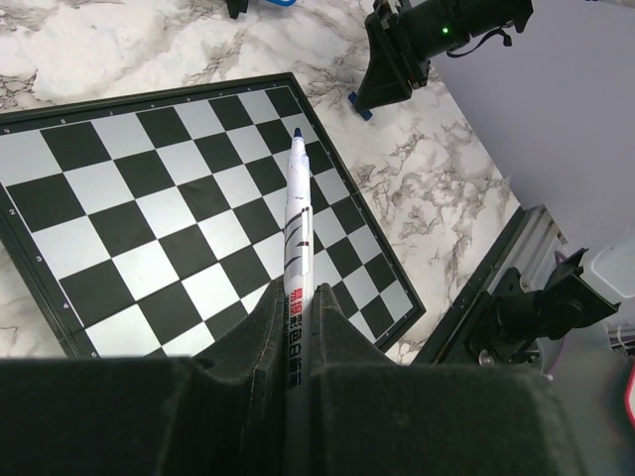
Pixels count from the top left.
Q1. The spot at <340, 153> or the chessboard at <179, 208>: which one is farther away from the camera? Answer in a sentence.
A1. Of the spot at <340, 153> and the chessboard at <179, 208>, the more remote from the camera is the spot at <340, 153>.

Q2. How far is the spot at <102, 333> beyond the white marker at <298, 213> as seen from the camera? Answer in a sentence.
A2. The depth gap between the white marker at <298, 213> and the farther spot at <102, 333> is 12.6 centimeters.

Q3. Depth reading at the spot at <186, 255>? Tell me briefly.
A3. The depth of the spot at <186, 255> is 30.9 centimeters.

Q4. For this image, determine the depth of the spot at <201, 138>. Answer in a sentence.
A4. Looking through the camera, the spot at <201, 138> is about 35.1 centimeters away.

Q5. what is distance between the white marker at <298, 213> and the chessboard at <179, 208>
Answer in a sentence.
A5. The distance of the white marker at <298, 213> from the chessboard at <179, 208> is about 21.3 centimeters.

